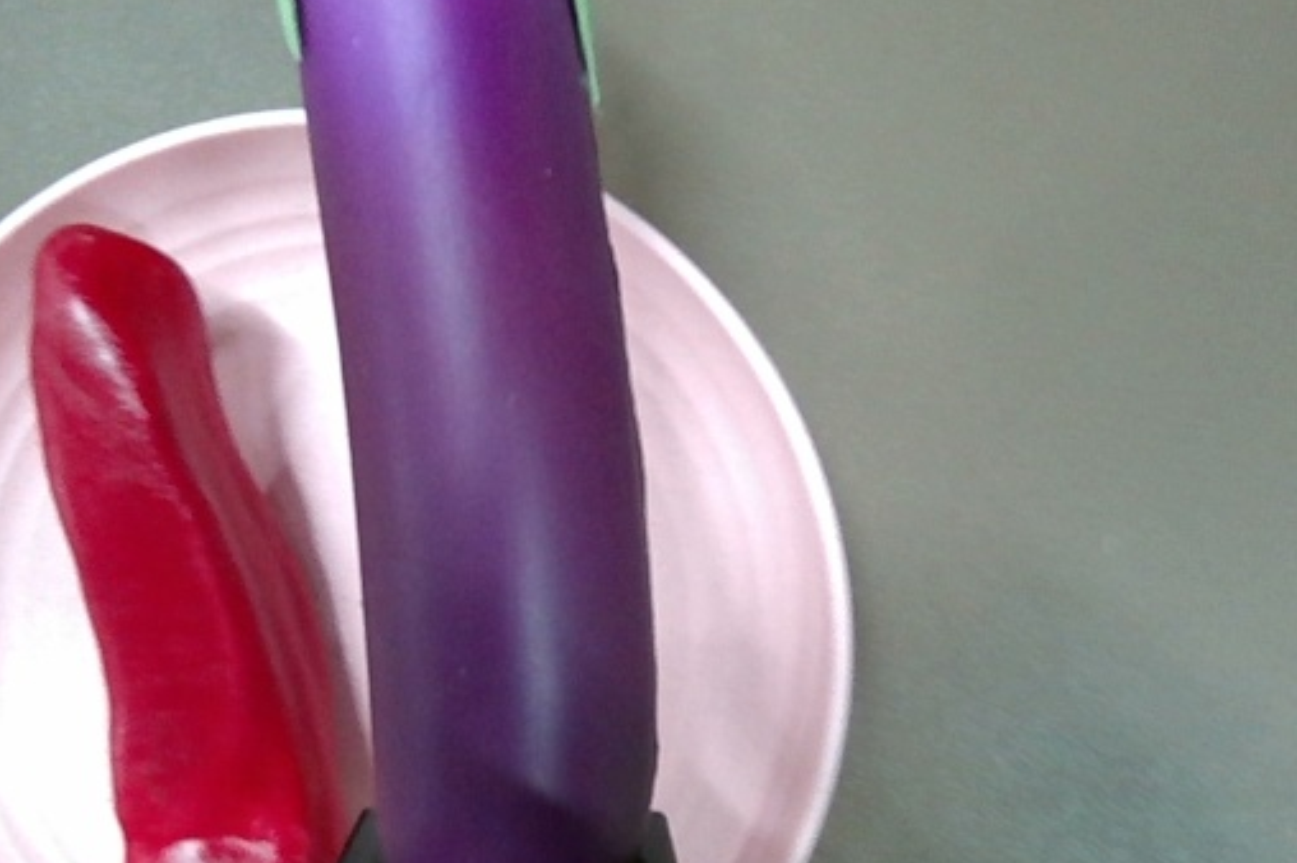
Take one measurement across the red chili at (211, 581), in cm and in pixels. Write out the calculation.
Physical size ≈ 3.8 cm
Opposite edges: (85, 602), (299, 568)
Size in the image = sqrt((299 - 85)^2 + (602 - 568)^2) = 217 px
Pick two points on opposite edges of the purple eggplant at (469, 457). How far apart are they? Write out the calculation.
Physical size ≈ 3.5 cm
Opposite edges: (355, 469), (637, 440)
Size in the image = sqrt((637 - 355)^2 + (469 - 440)^2) = 283 px
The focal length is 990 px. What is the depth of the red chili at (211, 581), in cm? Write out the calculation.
Depth = focal length * physical size / size in the image = 990 * 3.8 / 217 = 17.3 cm
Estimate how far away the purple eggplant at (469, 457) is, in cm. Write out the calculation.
Depth = focal length * physical size / size in the image = 990 * 3.5 / 283 = 12.2 cm
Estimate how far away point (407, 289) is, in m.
0.111
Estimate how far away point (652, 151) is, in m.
0.203
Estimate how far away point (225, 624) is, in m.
0.172
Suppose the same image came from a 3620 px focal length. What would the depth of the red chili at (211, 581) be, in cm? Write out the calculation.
Depth = focal length * physical size / size in the image = 3620 * 3.8 / 217 = 63.4 cm
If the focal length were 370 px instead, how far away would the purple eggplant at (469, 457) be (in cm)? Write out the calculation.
Depth = focal length * physical size / size in the image = 370 * 3.5 / 283 = 4.6 cm
